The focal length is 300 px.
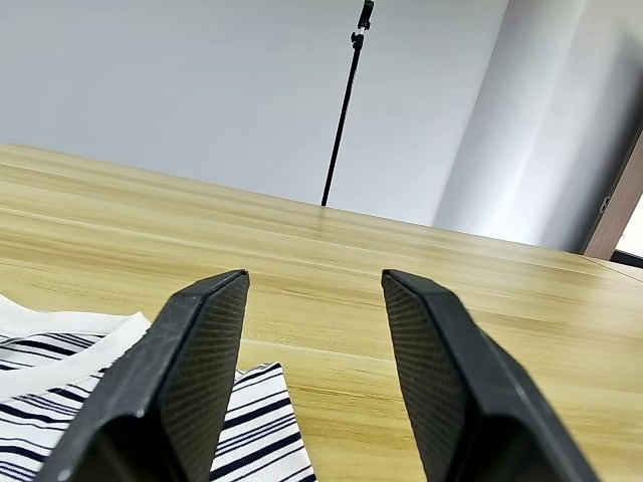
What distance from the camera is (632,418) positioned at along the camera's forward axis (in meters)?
0.239

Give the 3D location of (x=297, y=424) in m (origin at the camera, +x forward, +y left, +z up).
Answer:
(0.179, 0.013, -0.097)

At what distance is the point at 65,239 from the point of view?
348 mm

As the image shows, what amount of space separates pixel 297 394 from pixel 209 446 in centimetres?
13.9

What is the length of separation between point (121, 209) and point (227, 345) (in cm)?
51.9

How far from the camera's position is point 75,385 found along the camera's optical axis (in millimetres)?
168

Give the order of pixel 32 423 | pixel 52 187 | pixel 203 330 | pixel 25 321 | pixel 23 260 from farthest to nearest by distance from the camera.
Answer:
pixel 52 187 → pixel 23 260 → pixel 25 321 → pixel 32 423 → pixel 203 330

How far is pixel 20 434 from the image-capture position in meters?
0.136

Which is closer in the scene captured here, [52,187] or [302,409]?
[302,409]

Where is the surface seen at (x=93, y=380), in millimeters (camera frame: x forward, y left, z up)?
(174, 129, -70)

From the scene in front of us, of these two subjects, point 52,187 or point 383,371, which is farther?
point 52,187

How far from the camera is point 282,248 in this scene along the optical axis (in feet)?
1.549

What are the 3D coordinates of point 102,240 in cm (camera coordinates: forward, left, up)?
(36.9, 26.1, 2.1)

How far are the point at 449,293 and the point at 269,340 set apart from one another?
196 millimetres

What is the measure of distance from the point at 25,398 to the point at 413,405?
19.2cm

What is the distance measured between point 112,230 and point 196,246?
112mm

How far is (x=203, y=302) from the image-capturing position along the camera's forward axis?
0.234ft

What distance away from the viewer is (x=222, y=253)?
0.402 meters

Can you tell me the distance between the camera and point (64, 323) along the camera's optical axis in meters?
0.204

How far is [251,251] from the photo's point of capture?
43.0 centimetres

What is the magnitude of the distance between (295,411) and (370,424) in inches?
1.84

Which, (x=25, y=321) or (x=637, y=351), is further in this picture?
(x=637, y=351)

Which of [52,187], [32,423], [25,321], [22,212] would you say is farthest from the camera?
[52,187]
